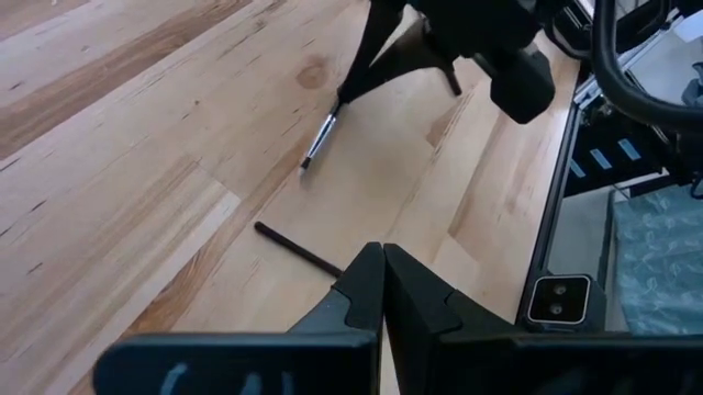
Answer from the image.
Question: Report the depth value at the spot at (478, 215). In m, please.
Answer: 0.306 m

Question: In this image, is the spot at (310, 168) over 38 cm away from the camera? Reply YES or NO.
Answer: NO

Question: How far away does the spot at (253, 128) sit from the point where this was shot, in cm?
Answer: 22.0 cm

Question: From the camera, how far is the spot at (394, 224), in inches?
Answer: 10.1 in

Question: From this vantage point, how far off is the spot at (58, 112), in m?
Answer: 0.170 m

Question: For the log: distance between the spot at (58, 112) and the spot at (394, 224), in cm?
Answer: 20.1 cm

